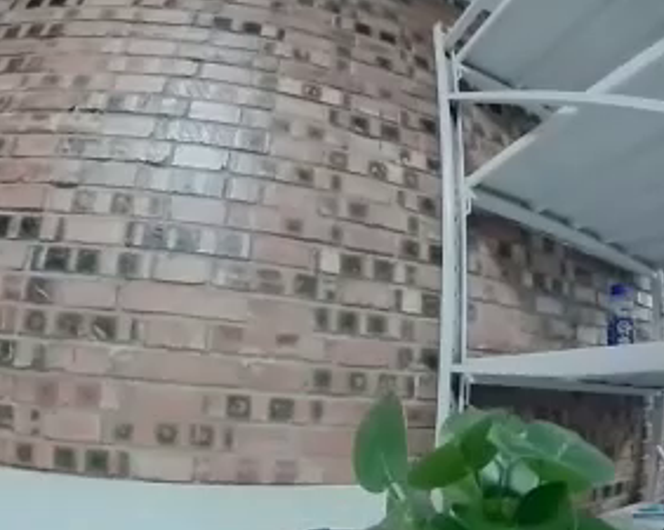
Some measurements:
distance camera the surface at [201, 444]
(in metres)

About 0.55 metres

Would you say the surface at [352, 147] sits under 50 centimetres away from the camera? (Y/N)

N

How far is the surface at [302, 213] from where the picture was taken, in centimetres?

About 74 centimetres

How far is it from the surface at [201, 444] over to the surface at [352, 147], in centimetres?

About 70 centimetres

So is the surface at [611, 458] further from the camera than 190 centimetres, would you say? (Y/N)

N

